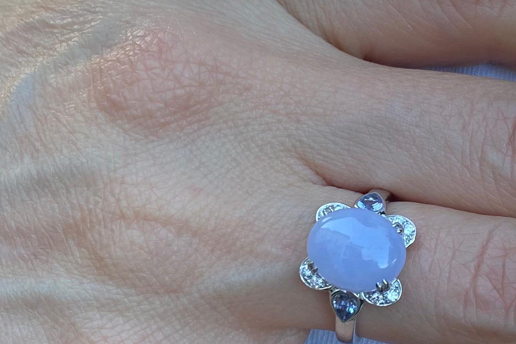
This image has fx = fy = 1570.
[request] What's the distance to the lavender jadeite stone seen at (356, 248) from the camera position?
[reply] 20.4 cm
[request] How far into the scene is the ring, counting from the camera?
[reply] 20.4 cm
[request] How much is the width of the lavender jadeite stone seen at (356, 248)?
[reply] 1.0 cm
